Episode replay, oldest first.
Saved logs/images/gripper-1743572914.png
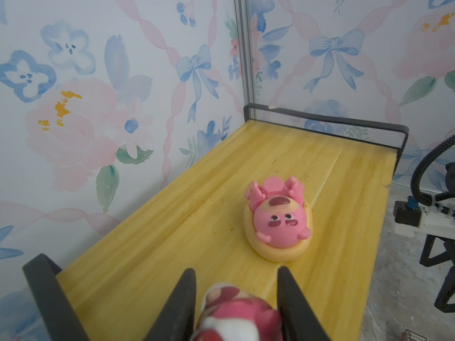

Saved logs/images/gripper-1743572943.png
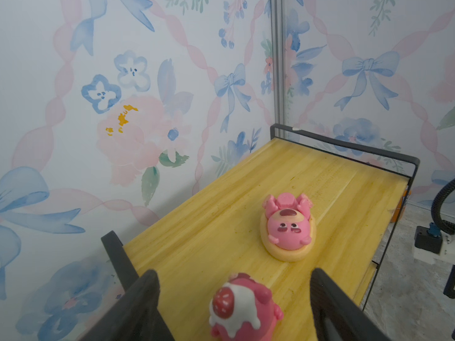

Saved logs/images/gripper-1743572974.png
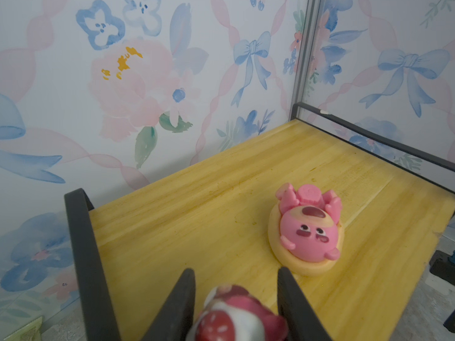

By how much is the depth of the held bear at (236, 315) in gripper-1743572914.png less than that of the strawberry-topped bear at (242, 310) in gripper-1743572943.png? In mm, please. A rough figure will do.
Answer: 52 mm
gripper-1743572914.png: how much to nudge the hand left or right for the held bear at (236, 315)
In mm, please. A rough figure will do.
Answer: 1 mm to the right
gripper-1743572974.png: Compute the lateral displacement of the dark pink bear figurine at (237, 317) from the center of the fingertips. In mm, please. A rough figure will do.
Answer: 2 mm to the right
